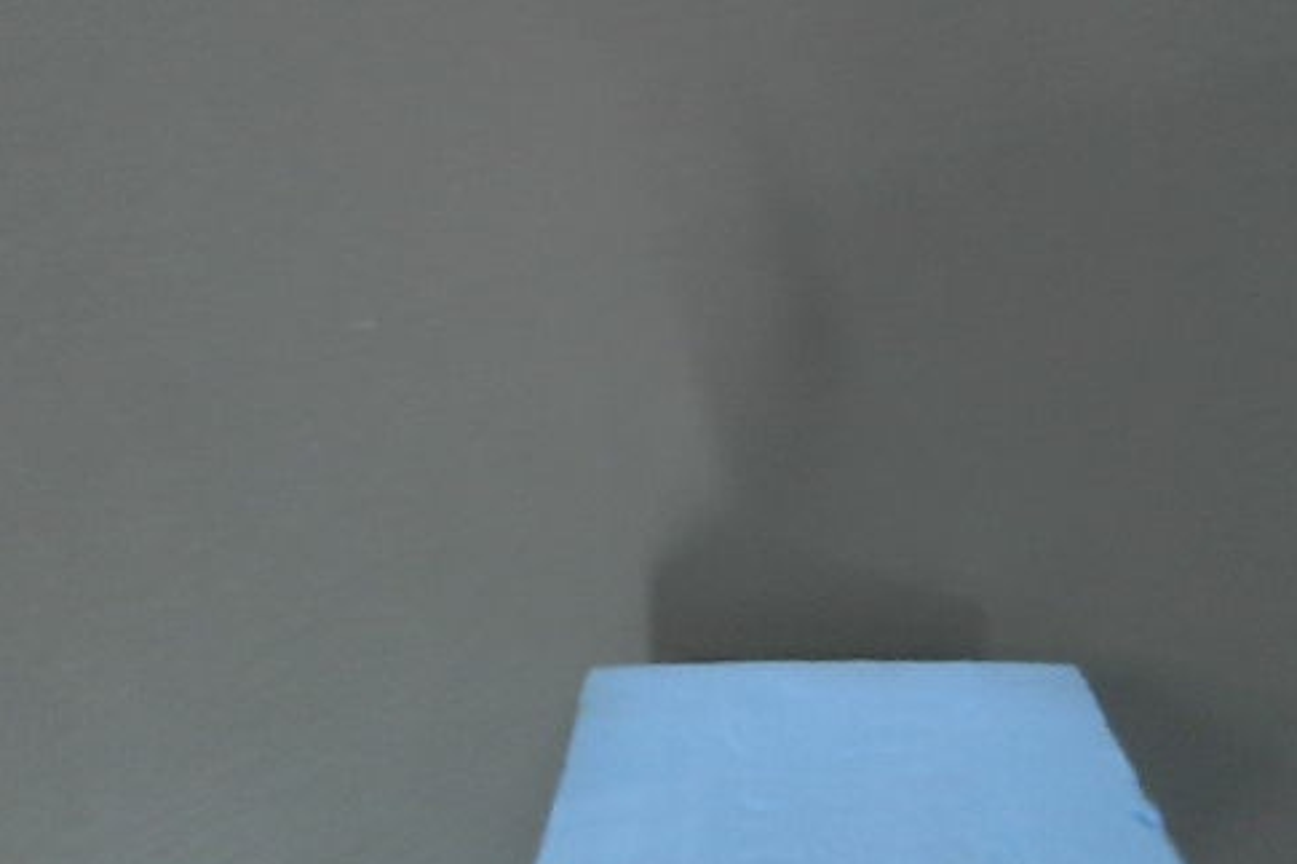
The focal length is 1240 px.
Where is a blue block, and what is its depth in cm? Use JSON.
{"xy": [779, 819], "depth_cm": 12.3}
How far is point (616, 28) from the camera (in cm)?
16.0
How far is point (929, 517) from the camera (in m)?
0.171
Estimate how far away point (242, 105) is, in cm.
16.3
